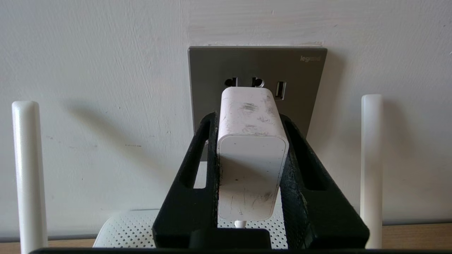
Roughly where is the adapter relative to the camera, in cm? Use x right, y up, z backward for the axes and give x, y, z. (1.0, -0.4, -9.3)
With the camera at the origin and axes x right, y up, z backward, what are the coordinates of the socket in cm? (4.9, 4.0, -15.3)
